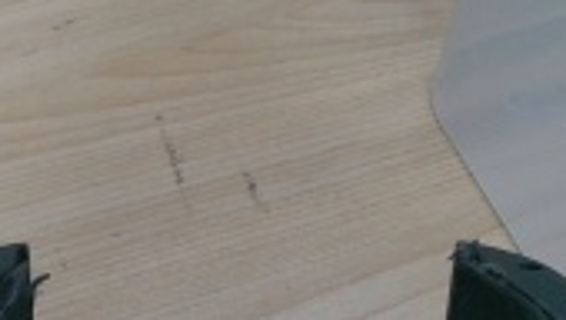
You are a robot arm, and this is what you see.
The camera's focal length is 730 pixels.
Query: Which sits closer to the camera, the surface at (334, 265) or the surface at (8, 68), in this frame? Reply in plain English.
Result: Checking the surface at (334, 265) against the surface at (8, 68), the one with less depth is the surface at (334, 265).
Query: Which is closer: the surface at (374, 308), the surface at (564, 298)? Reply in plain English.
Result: Looking at the surface at (374, 308) and the surface at (564, 298), the camera sits closer to the surface at (564, 298).
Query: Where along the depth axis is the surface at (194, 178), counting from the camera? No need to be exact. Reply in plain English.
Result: From the lens, the surface at (194, 178) is about 9in away.
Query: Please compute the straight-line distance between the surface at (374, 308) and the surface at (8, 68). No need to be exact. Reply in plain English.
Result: In the real scene, the surface at (374, 308) and the surface at (8, 68) are separated by 6in, point to point.
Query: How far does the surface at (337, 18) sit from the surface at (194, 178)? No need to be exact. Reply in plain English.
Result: From the surface at (194, 178) to the surface at (337, 18) it is 3in.
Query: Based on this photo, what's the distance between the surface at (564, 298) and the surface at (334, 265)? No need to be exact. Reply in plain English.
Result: In the real scene, the surface at (564, 298) and the surface at (334, 265) are separated by 5in, point to point.
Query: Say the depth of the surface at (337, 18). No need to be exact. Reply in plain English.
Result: The surface at (337, 18) sits 11in from the camera.
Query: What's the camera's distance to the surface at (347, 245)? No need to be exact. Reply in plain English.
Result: The surface at (347, 245) has a depth from the camera of 9in.
